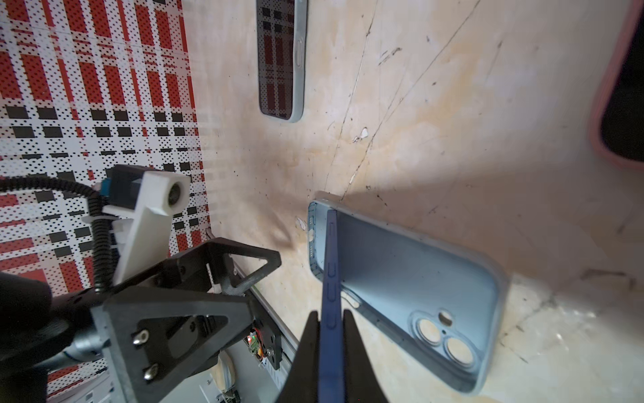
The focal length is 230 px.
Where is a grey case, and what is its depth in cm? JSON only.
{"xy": [412, 277], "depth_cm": 14.0}
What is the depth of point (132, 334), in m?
0.132
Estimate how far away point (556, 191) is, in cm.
8.8
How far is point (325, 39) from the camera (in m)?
0.169
